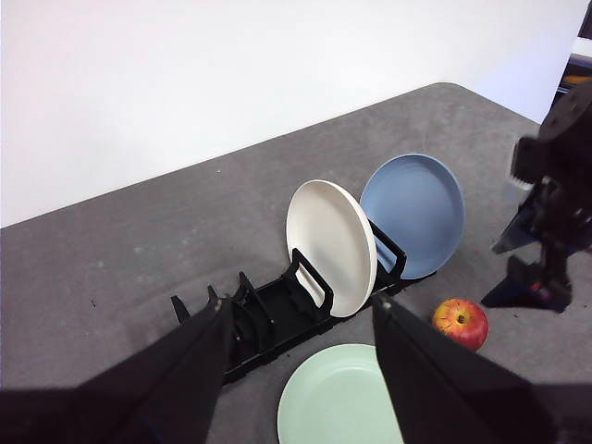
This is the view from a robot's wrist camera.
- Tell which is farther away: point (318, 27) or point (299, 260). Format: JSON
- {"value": "point (318, 27)"}
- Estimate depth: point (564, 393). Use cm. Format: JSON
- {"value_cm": 5.6}
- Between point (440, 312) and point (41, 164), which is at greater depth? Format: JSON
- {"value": "point (41, 164)"}
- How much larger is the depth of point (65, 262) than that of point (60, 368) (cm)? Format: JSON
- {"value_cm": 14.6}
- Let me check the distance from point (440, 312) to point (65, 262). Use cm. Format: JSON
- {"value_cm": 62.7}
